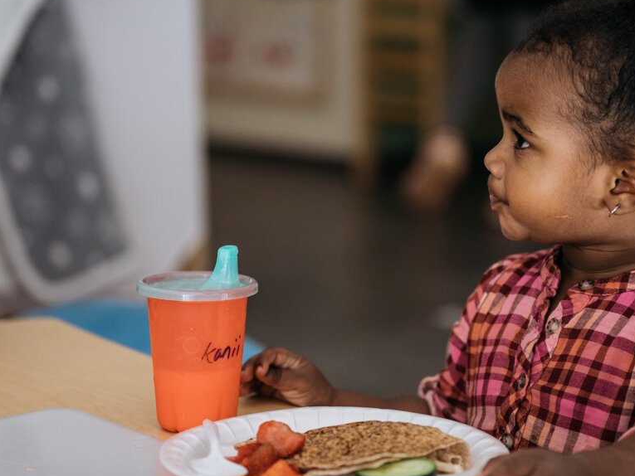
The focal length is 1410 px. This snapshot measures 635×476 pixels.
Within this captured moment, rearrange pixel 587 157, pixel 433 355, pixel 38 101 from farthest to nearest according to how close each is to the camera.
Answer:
pixel 433 355
pixel 38 101
pixel 587 157

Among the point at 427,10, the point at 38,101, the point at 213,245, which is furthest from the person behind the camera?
the point at 427,10

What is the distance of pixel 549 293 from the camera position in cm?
130

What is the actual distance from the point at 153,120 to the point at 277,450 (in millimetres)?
2198

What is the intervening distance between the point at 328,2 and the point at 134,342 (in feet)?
14.4

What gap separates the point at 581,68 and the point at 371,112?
5.13m

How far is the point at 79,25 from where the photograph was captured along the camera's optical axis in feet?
9.70

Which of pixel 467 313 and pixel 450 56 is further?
pixel 450 56

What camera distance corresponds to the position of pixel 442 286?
4252mm

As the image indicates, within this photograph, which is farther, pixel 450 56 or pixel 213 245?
pixel 450 56

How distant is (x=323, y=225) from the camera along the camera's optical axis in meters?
5.30

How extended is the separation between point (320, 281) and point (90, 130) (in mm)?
1464

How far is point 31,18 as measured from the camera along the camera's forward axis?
2892 mm

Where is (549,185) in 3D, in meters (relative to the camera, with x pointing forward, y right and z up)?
(1.25, 0.21, 0.05)

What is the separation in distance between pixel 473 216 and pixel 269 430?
4.47 m

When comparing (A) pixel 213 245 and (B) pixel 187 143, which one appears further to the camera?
(A) pixel 213 245

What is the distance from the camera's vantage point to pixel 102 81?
302 cm

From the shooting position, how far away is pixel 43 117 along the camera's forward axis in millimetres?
2959

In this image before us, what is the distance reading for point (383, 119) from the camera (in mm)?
6572

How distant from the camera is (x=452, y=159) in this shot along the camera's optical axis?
5094mm

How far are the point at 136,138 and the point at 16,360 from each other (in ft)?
5.88

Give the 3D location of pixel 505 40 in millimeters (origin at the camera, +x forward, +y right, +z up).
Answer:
(5185, 697, 735)

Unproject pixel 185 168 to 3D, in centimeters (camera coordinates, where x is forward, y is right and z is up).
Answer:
(315, -29, 16)
